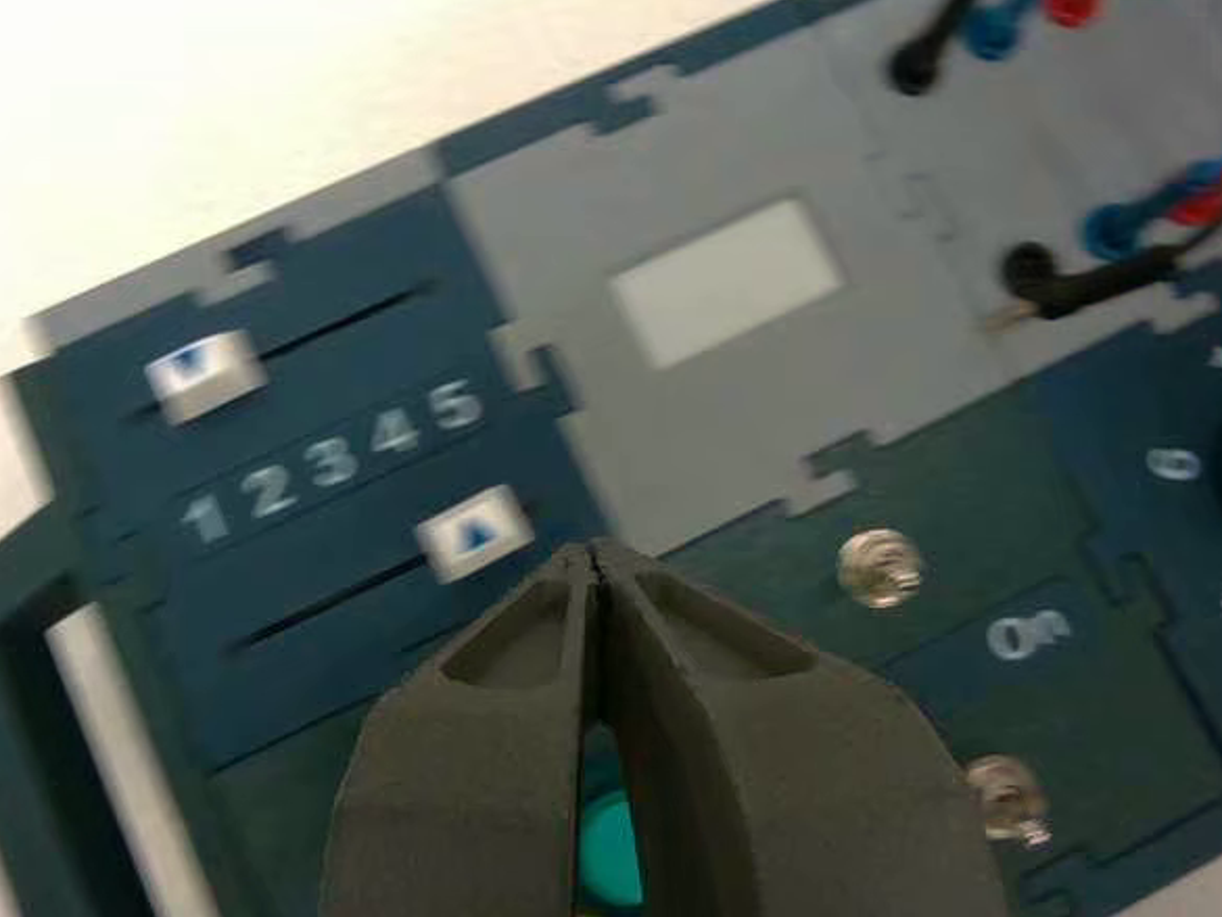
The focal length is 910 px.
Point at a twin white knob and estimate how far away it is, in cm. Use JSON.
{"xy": [199, 372], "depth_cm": 18.7}
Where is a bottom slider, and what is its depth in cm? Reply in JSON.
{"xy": [471, 533], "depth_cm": 19.5}
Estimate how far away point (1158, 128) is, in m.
0.217
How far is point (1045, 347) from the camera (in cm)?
20.7
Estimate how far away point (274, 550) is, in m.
0.194
